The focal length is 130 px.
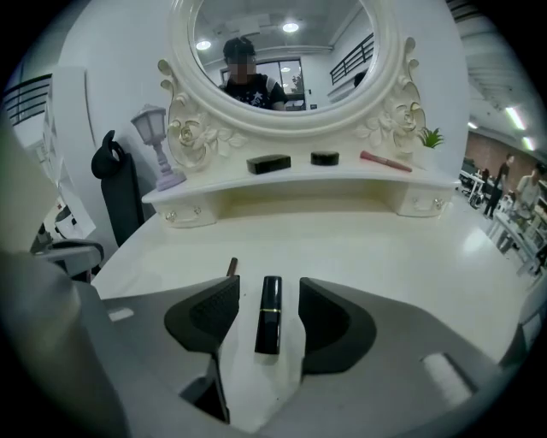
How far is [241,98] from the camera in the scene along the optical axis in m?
0.211

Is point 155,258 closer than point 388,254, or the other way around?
point 388,254

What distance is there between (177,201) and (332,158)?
0.295 m

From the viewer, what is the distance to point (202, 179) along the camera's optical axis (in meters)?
0.240

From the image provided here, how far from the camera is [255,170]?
19.3 cm

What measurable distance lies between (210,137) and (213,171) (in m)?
0.083

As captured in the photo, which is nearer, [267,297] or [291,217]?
[267,297]

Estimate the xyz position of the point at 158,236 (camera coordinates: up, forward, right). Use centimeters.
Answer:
(-5.0, 25.1, -27.3)

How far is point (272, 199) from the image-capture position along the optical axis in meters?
0.311

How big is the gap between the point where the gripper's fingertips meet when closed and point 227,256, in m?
0.099

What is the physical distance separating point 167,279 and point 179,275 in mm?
23

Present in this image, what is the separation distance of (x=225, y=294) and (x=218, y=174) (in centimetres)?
23.4

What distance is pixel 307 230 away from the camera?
209mm

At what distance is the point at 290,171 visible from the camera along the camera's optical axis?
19.1cm

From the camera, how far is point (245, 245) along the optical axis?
19.9 cm

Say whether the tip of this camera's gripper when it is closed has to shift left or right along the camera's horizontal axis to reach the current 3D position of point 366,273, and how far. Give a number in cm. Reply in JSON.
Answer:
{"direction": "right", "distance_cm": 12.2}

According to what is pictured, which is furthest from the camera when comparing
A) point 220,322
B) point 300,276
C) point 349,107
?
point 349,107

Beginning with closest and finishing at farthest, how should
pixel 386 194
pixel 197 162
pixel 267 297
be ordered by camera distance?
pixel 267 297
pixel 386 194
pixel 197 162

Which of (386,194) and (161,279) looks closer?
(161,279)

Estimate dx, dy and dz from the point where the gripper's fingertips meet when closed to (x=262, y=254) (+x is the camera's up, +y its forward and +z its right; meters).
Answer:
(-0.003, 0.074, -0.006)

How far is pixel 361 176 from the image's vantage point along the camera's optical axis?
0.546 ft

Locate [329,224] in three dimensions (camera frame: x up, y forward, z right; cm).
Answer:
(-1.5, 21.4, 10.0)

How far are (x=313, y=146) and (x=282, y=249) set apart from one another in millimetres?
223

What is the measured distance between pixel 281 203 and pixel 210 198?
153mm

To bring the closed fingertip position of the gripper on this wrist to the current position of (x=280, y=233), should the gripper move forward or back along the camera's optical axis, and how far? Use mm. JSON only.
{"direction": "forward", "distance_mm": 105}

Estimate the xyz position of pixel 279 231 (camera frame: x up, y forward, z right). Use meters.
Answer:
(-0.026, 0.217, 0.012)

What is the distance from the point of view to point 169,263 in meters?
0.180
